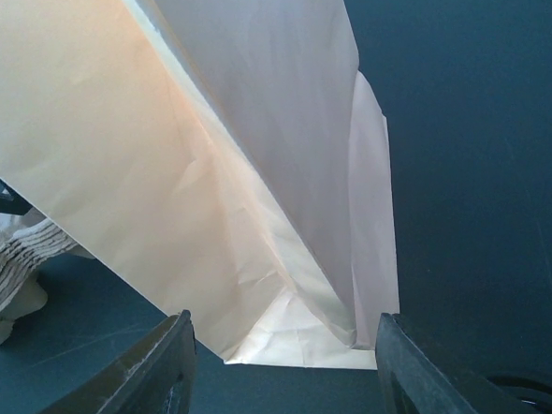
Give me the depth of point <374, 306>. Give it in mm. Depth: 192 mm.
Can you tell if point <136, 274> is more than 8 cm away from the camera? Yes.
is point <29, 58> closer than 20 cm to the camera Yes.
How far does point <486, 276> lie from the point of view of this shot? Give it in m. It's 0.212 m away.
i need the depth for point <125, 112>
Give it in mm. 109 mm from the camera.
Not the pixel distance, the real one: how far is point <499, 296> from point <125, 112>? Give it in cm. It comes to 21.0 cm.
